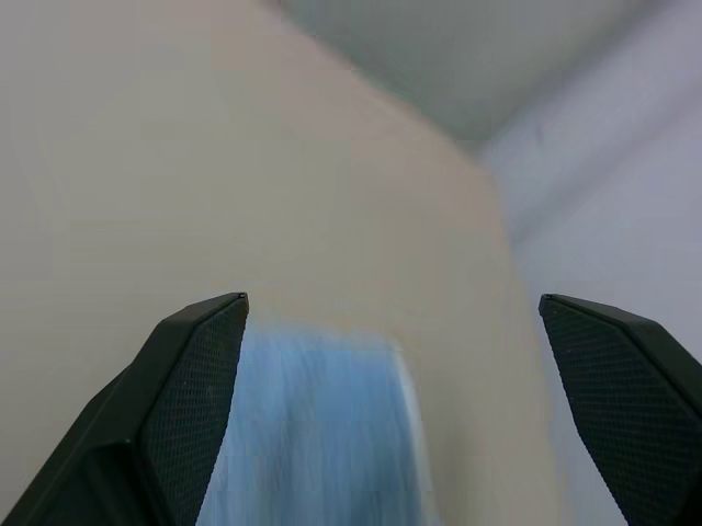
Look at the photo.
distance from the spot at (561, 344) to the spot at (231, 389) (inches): 2.8
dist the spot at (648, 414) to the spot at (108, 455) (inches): 3.1
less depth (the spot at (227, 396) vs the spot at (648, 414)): spot at (648, 414)
